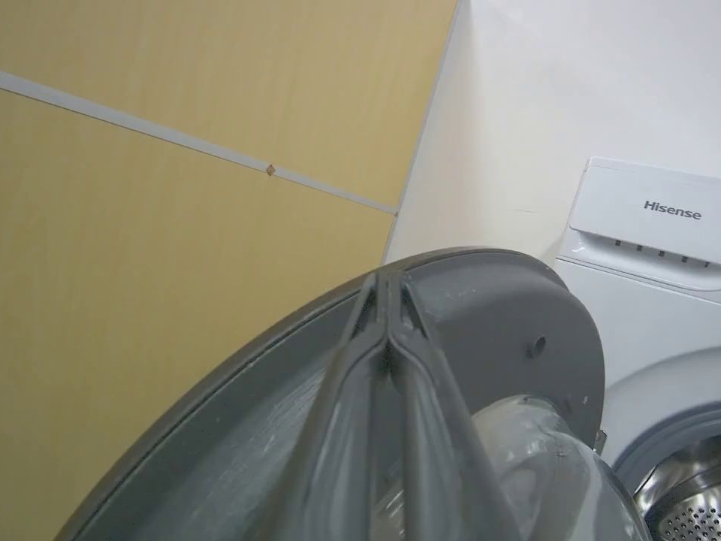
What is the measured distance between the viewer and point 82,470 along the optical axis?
64.5 cm

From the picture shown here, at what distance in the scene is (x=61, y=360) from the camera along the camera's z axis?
607 mm

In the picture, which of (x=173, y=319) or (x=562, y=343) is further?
(x=173, y=319)

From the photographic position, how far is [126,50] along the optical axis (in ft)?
1.83

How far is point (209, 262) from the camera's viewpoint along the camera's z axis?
28.90 inches

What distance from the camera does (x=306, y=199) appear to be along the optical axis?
855 millimetres

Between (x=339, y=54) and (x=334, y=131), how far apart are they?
0.556ft

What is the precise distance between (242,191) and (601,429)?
0.70 meters

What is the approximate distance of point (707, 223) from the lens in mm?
349

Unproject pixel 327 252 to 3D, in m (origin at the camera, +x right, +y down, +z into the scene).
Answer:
(-0.083, -0.047, 0.939)

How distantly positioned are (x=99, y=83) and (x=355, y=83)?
0.52 metres

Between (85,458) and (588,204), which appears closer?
(588,204)

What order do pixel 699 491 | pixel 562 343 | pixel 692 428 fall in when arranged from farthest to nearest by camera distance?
pixel 699 491 → pixel 692 428 → pixel 562 343

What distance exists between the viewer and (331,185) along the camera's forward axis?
90.0cm

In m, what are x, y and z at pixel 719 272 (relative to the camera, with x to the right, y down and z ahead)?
(0.373, 0.003, 0.339)

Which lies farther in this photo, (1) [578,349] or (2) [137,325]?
(2) [137,325]

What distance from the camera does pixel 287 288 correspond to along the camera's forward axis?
2.872ft

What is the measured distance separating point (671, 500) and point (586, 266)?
2.020 feet

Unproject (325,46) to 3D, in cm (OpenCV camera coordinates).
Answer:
(-7.8, -49.1, 79.4)

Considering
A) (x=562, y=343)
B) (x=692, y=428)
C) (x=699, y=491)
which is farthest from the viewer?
(x=699, y=491)

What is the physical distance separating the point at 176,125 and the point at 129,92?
7.8cm

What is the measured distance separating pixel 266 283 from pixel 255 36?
0.49 m

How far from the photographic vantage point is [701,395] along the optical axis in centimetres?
35.5
